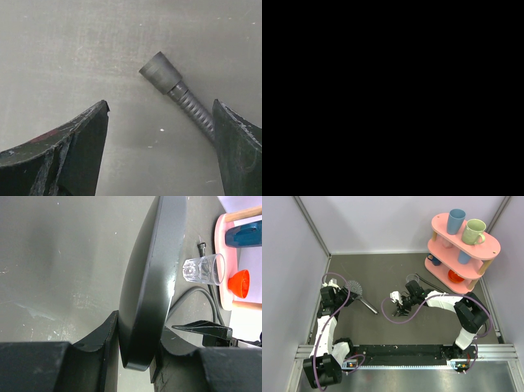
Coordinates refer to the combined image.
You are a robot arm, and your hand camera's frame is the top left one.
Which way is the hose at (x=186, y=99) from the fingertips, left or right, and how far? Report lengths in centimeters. right by 1.8 centimeters
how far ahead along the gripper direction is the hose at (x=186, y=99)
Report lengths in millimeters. around 26 millimeters
